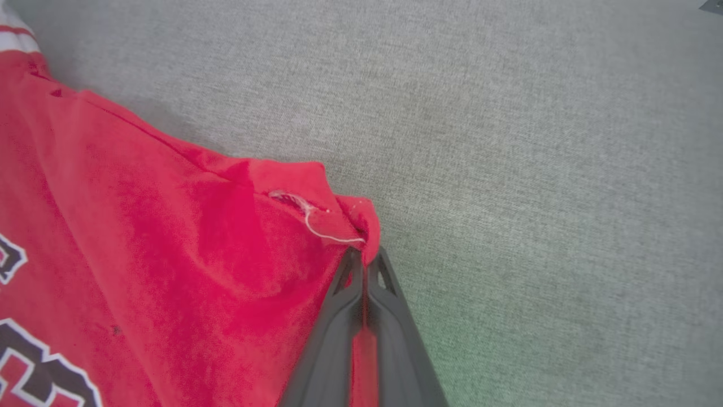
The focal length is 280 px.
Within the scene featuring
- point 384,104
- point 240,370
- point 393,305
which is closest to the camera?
point 393,305

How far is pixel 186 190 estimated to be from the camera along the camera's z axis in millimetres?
121

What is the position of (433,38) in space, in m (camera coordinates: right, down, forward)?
(0.042, -0.094, 0.158)

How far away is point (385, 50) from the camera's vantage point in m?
0.155

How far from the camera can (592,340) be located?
4.58 inches

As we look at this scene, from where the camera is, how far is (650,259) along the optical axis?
123mm

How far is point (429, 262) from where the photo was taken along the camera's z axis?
0.125 metres

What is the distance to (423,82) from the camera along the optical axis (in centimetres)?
14.9

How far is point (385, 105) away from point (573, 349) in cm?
14.1

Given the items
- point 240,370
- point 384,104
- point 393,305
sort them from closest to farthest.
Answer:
point 393,305 → point 240,370 → point 384,104

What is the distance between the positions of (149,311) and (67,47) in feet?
0.594

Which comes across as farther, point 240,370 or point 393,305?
point 240,370

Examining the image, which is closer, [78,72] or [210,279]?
[210,279]

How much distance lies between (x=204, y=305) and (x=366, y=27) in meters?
0.167

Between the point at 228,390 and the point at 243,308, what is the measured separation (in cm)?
3.1

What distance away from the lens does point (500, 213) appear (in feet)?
0.424

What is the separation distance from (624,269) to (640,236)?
0.019 meters

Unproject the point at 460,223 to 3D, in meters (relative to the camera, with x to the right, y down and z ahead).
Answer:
(0.046, 0.010, 0.128)

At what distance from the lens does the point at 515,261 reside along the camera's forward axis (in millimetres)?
124

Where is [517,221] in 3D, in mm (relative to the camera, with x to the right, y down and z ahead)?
(73, 9, 128)

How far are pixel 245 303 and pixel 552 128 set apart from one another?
0.552 feet

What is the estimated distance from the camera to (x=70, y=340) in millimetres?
117

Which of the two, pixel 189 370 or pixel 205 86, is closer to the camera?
pixel 189 370
